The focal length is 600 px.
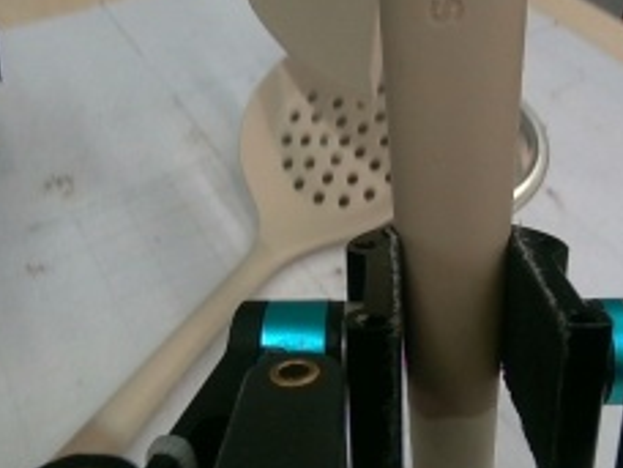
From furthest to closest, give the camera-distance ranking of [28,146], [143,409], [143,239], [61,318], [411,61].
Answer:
[28,146] → [143,239] → [61,318] → [143,409] → [411,61]

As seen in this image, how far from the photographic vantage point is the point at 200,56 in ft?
1.314

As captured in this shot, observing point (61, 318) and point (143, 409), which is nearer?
point (143, 409)

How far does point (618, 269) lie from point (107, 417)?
8.66 inches

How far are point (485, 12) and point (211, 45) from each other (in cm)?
35.8

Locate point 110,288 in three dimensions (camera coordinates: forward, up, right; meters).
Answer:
(0.274, -0.024, -0.087)

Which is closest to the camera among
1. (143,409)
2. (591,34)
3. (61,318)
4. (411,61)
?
(411,61)

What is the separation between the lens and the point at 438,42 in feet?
0.252

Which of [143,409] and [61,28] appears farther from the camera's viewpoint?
[61,28]

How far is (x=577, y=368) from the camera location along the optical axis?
0.066m

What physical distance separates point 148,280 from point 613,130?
0.262 metres

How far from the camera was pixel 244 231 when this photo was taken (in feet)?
0.957

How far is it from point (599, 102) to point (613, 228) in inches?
4.17

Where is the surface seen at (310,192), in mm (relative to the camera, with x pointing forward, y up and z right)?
(293, 20, 0)

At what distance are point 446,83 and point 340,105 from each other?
23.0 cm

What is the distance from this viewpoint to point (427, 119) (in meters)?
0.080

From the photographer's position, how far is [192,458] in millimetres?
65

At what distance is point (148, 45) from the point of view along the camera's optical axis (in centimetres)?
41.2

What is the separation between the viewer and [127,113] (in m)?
0.362

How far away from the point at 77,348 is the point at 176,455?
0.209m

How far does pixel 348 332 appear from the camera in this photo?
0.232 ft

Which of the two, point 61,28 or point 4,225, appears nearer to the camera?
point 4,225

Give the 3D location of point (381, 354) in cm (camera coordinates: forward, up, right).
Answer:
(6.9, -1.4, 0.8)
